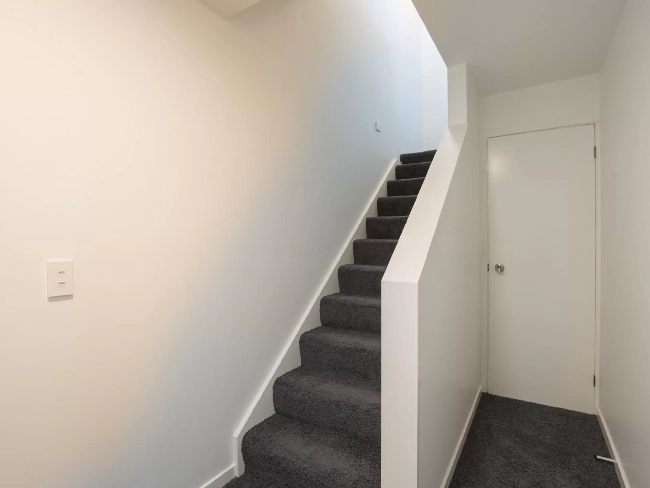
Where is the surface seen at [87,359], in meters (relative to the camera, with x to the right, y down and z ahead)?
(-0.79, 0.38, 1.19)

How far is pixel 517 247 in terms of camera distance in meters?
2.73

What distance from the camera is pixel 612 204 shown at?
2.11 metres

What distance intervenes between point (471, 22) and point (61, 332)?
89.4 inches

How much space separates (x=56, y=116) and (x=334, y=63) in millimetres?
2025

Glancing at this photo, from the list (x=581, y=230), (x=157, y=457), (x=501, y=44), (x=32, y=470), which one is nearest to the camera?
(x=32, y=470)

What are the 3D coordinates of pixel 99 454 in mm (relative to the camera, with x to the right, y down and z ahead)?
(-779, 725, 1228)

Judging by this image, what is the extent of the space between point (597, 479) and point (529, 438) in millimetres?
383

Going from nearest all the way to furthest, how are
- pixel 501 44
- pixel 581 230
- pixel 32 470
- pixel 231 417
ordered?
pixel 32 470 → pixel 231 417 → pixel 501 44 → pixel 581 230

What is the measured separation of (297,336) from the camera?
87.5 inches

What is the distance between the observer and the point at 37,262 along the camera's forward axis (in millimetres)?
1056

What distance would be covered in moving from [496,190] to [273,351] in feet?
6.58

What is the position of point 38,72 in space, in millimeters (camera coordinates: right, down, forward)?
(-850, -509, 1050)

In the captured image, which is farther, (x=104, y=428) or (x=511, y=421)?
(x=511, y=421)

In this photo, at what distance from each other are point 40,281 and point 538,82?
10.1 ft

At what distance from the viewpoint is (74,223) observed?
115 centimetres

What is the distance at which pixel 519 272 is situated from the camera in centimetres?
272

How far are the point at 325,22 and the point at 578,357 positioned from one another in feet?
9.44

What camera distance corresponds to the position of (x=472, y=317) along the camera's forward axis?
8.13 feet

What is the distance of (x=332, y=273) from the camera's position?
102 inches

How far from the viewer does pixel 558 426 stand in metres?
2.38

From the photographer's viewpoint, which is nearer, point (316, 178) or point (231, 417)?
point (231, 417)

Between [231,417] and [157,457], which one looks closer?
[157,457]
